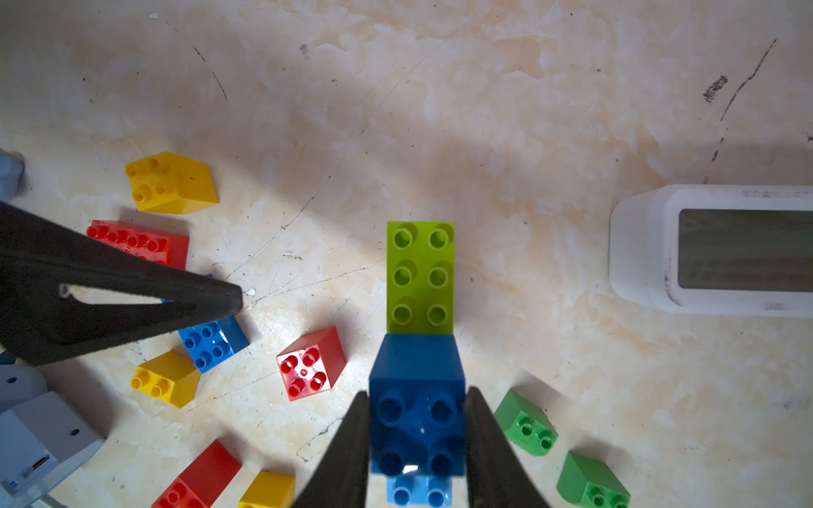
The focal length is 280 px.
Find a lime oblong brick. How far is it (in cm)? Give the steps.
Location: (420, 277)
Endpoints: (387, 278), (453, 278)
Size in the image = 453 - 387 = 66 px
True size ≈ 2.9 cm
Depth = focal length · true size / size in the image = 280 · 2.9 / 66 = 12.3 cm
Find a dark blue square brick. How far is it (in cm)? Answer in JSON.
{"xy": [417, 404], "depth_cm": 8.9}
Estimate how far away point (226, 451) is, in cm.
24.1
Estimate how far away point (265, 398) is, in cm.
23.8
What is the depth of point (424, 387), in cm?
8.9
